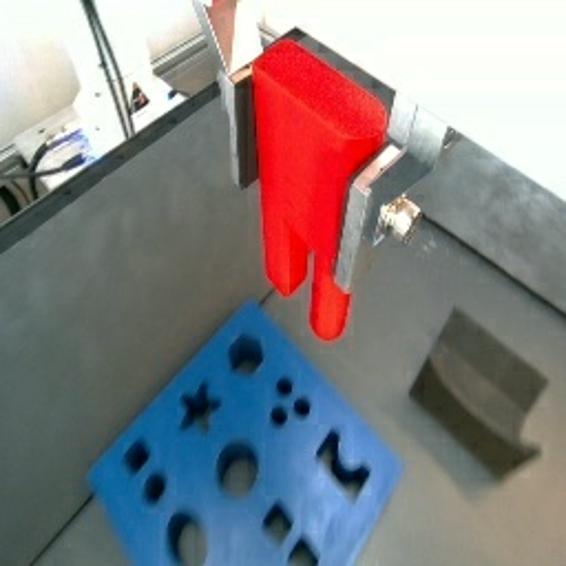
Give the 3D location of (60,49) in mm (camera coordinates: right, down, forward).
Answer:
(-467, -382, 742)

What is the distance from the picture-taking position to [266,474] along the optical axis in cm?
34.5

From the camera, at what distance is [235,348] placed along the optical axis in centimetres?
42.4

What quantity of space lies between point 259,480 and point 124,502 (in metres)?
0.131

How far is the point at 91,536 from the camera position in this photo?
0.363m

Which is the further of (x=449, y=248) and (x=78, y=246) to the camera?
(x=449, y=248)

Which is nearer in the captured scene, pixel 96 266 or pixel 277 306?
pixel 96 266

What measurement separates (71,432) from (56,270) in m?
0.129

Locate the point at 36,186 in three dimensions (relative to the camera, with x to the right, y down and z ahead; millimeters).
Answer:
(-430, -132, 614)

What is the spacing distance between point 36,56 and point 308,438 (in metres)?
0.795

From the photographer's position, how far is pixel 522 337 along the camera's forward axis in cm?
47.4

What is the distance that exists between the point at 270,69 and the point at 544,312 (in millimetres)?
539

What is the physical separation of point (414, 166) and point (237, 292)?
0.386m

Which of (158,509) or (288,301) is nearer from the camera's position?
(158,509)

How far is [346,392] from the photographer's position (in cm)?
43.8

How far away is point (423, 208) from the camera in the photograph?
1.868 feet

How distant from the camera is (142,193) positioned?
402 mm

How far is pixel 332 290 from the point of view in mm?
156

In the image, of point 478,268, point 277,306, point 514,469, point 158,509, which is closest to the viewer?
point 158,509

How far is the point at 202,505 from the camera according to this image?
332 mm

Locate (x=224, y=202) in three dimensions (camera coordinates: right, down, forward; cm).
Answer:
(-6.9, -8.2, 45.9)

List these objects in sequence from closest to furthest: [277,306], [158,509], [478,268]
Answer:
[158,509]
[277,306]
[478,268]

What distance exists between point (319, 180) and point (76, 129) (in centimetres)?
60.9
